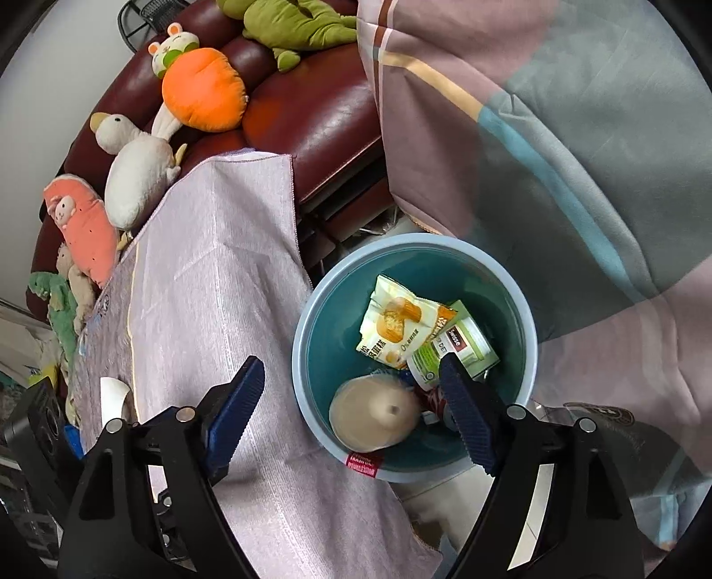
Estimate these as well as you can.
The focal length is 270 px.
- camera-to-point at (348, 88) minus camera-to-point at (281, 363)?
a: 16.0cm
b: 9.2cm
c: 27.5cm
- a
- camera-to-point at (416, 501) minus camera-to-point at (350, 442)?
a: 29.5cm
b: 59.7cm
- a
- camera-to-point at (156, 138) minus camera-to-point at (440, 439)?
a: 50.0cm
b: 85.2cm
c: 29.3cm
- c
